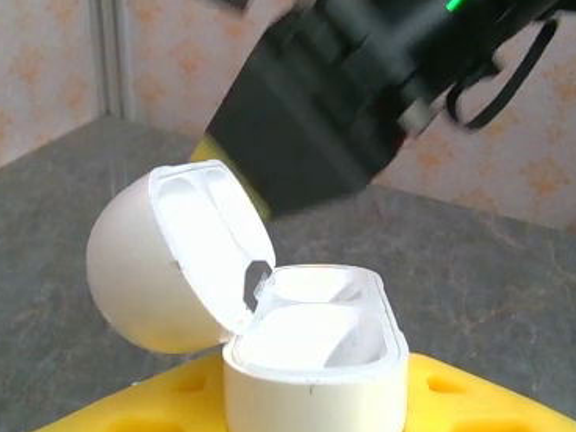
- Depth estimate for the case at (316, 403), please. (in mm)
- 63 mm.
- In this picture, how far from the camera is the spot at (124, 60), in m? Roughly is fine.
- 0.90 m.
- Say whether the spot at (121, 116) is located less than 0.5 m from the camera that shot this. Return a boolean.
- False
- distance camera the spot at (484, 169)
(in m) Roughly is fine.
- 0.76 m.
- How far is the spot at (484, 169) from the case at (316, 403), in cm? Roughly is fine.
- 74 cm.
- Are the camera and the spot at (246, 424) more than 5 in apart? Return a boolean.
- False
